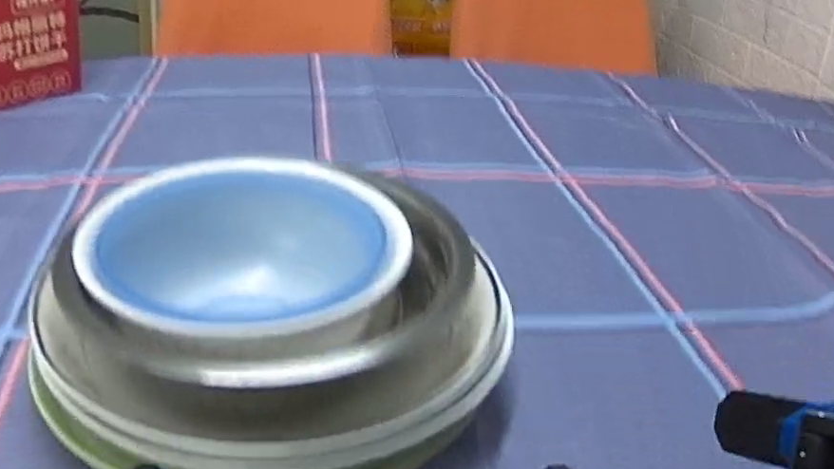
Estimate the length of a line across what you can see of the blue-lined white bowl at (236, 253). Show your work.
Physical size ≈ 11.2 cm
Opposite edges: (72, 255), (411, 255)
Size in the image = 411 - 72 = 339 px
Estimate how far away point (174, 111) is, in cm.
50.8
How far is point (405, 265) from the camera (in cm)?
22.4
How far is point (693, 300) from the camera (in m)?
0.33
